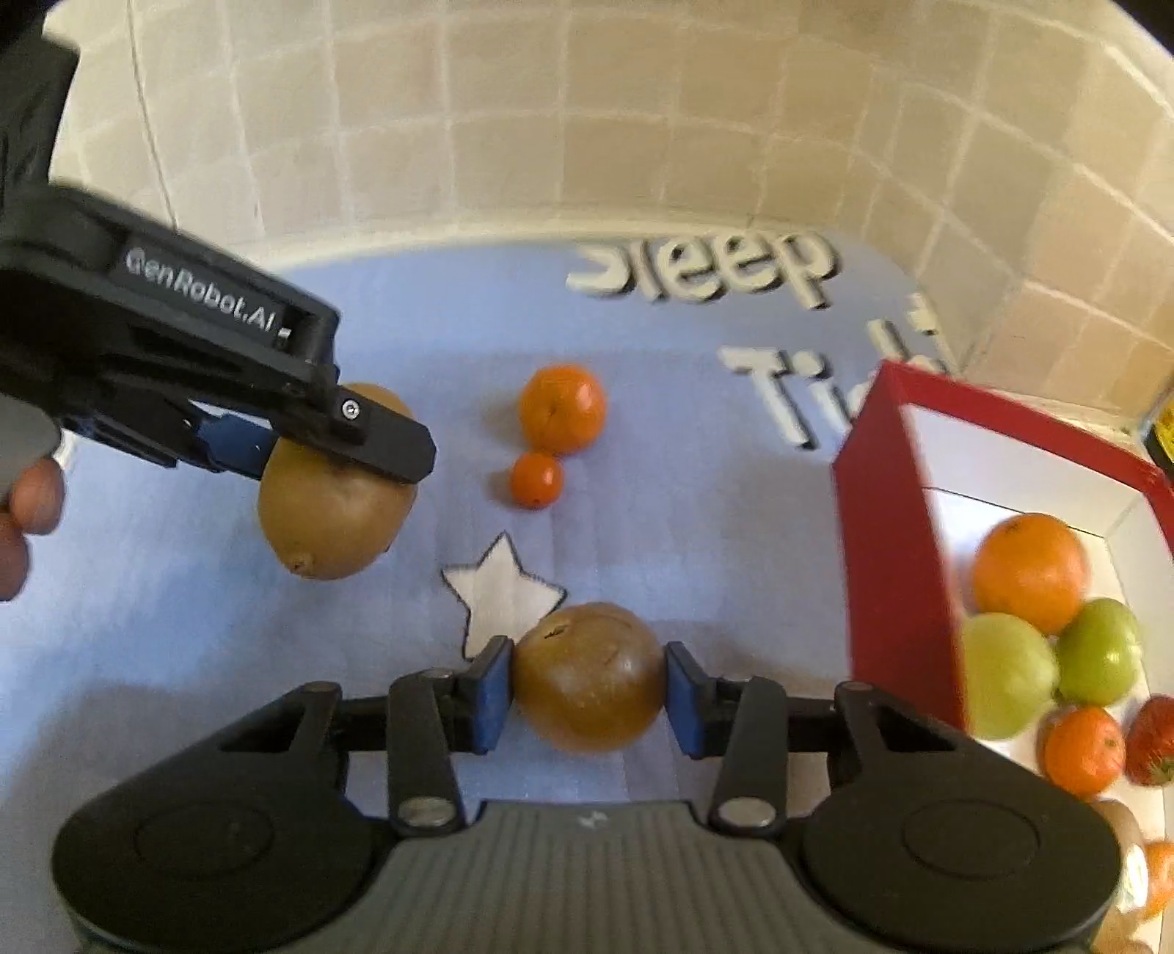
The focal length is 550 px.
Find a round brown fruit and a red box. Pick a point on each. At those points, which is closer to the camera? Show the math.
Round brown fruit: at (591, 679), depth ≈ 11.9 cm
Red box: at (891, 544), depth ≈ 17.7 cm
Comparison: 11.9 < 17.7
Closer to the camera: round brown fruit
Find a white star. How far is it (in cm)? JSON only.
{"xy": [502, 588], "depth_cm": 20.0}
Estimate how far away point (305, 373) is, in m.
0.089
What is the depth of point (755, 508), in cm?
23.1
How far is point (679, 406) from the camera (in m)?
0.263
